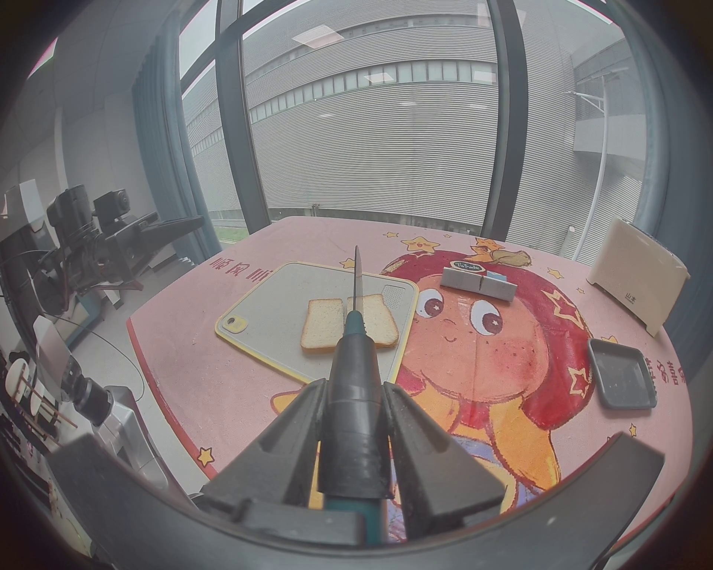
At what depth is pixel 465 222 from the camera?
2.641 feet

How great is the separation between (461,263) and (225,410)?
419 millimetres

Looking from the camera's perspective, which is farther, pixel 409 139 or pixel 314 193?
pixel 314 193

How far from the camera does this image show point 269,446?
0.05m

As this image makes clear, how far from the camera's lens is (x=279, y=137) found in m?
0.94

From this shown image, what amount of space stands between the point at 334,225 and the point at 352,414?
53.3 centimetres

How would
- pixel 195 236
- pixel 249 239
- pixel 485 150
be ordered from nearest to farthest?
pixel 249 239 → pixel 485 150 → pixel 195 236

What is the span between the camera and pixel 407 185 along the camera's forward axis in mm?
839

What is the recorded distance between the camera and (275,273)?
1.139ft

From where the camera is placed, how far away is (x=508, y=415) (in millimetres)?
130

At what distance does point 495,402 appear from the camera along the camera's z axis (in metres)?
0.14

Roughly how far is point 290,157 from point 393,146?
640 millimetres

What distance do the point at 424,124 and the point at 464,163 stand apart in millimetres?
236

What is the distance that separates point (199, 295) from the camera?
0.31 metres

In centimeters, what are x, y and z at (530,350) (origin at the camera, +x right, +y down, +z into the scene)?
(21.2, 8.0, 17.9)

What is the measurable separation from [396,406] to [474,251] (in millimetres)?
413

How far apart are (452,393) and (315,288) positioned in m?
0.23

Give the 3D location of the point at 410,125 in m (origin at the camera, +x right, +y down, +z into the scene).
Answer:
(0.234, -0.690, 0.664)

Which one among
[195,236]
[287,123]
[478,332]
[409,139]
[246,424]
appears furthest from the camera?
[195,236]

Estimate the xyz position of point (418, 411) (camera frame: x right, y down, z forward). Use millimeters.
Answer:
(24, 48, 63)

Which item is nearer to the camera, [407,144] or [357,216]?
[407,144]

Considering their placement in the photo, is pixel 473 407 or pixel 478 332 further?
pixel 478 332

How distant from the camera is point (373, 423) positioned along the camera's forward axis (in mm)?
61
